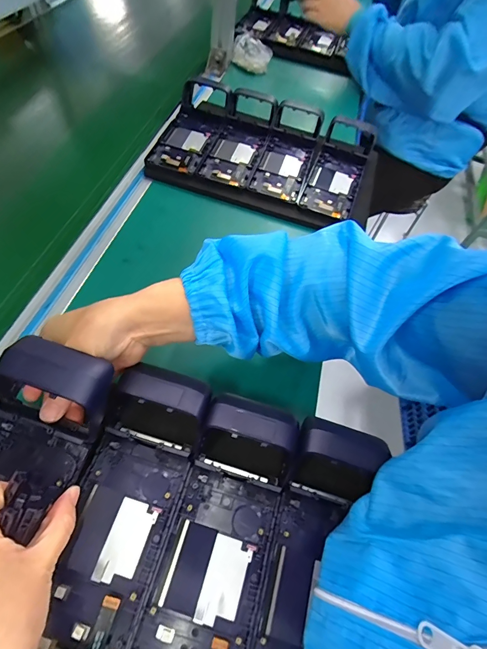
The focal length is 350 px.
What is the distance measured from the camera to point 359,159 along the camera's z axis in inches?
23.40

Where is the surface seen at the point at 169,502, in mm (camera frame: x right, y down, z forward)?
(-61, 146, 290)

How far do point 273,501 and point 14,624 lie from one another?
18.5 cm

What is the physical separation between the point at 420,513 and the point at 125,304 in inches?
10.10

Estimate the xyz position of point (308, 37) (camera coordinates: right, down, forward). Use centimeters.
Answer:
(15.8, -70.6, 86.6)

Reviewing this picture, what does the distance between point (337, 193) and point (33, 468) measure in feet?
1.72

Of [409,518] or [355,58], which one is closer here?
[409,518]

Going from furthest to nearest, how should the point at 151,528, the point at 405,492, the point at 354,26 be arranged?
the point at 354,26 → the point at 151,528 → the point at 405,492

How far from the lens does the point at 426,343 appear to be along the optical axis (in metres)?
0.27

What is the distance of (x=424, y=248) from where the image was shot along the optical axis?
0.908ft

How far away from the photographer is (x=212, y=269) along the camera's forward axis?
28.5 cm

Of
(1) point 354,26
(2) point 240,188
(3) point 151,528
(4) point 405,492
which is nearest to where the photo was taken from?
(4) point 405,492

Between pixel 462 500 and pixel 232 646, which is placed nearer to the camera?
pixel 462 500

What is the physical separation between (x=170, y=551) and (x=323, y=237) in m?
0.28

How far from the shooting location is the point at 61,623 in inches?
9.59

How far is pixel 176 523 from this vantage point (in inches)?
11.20

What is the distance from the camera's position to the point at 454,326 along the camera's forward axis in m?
0.24

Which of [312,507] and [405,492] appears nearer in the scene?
[405,492]

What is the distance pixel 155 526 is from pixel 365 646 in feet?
0.54

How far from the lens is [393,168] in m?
1.00

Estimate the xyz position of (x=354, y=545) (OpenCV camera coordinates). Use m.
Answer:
(0.075, 0.149, 0.237)

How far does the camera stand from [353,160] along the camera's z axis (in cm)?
59.4

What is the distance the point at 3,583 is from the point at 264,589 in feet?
0.58
